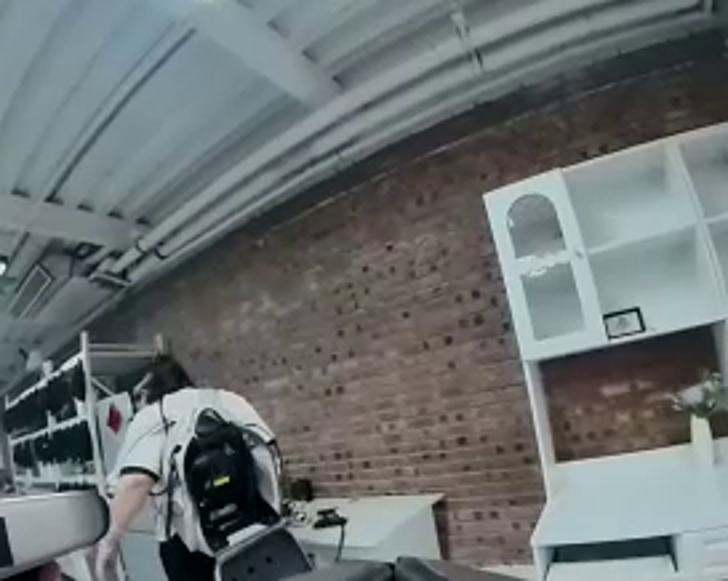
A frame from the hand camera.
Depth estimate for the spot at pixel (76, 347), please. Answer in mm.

about 3893 mm

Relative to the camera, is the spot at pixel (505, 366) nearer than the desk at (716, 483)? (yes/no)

no

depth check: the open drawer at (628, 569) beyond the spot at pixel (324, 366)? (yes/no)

no

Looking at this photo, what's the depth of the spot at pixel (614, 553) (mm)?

about 892 mm

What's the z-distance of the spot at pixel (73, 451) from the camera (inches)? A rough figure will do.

about 96 in

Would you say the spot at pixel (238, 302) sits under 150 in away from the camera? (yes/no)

yes

